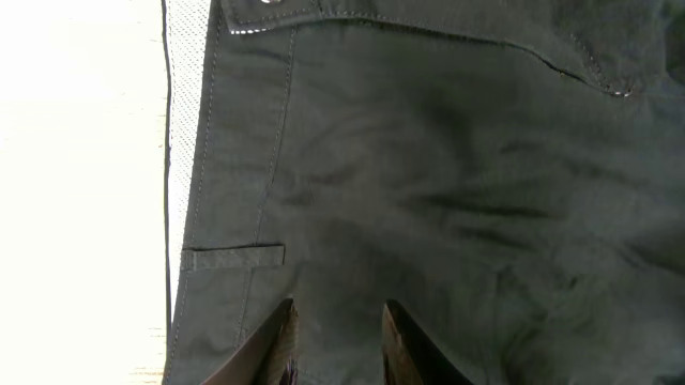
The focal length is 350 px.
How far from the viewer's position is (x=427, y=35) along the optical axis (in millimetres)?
172

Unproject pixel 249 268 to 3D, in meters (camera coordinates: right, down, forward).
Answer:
(-0.052, 0.042, 0.192)

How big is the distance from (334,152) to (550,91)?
126mm

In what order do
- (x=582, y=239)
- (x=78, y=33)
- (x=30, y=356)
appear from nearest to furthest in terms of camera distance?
(x=78, y=33) < (x=30, y=356) < (x=582, y=239)

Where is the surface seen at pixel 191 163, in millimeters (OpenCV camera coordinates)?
(-74, -15, 168)

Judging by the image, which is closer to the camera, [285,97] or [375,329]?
[285,97]

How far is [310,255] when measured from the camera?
0.649ft

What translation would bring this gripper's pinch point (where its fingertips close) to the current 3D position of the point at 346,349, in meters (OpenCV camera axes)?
(0.003, 0.068, 0.130)

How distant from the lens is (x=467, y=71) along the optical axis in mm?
182

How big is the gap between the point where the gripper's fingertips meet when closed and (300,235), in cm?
10.0

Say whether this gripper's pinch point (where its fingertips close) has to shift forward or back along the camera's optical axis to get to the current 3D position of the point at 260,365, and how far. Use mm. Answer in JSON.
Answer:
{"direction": "back", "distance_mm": 35}

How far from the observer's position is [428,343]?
6.7cm

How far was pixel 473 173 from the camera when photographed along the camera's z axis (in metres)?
0.203

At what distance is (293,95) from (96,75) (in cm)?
8.4

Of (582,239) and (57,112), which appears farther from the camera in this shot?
(582,239)

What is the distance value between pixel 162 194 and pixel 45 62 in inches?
2.76

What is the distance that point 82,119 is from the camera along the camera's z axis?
152 millimetres

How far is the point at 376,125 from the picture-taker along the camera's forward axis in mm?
182

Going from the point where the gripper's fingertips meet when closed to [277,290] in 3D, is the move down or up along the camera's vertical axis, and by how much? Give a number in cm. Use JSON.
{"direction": "down", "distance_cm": 2.2}

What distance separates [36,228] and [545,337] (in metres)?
0.312

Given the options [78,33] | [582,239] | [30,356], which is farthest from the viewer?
[582,239]

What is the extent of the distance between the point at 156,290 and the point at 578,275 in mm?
263

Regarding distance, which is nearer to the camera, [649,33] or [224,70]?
[224,70]

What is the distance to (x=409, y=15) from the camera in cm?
16.7

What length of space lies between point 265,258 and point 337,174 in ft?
0.200

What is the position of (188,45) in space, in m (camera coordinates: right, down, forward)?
(-0.067, -0.065, 0.151)

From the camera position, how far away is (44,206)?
0.525 ft
